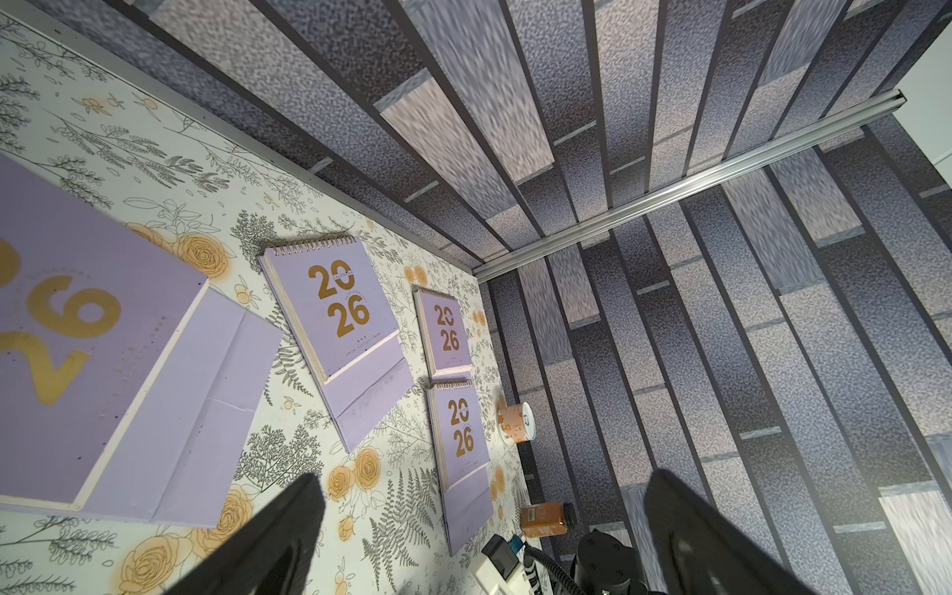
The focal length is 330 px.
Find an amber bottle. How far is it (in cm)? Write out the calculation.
Location: (545, 514)
Endpoints: (520, 523), (576, 515)
Size in the image = √((576 - 520)² + (523 - 515)²) = 57 px
Actual size ≈ 11.2 cm
Depth = focal length · actual size / size in the image = 330 · 11.2 / 57 = 64.8 cm
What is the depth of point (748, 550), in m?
0.061
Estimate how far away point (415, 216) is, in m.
0.648
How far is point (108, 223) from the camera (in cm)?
22.1
